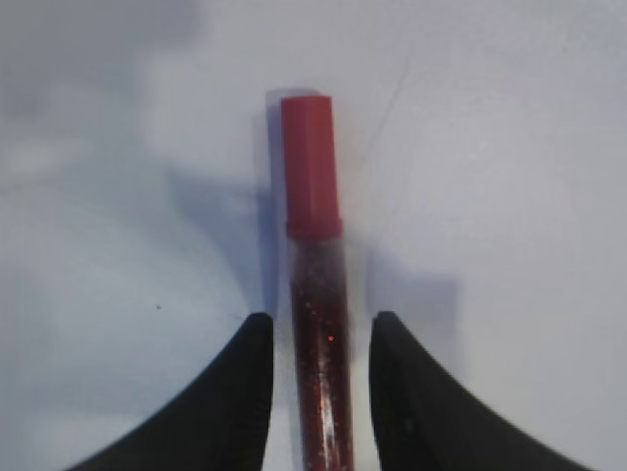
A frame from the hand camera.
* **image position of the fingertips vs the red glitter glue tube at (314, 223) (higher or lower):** lower
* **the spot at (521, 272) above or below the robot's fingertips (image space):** above
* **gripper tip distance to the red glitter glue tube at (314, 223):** 32 millimetres
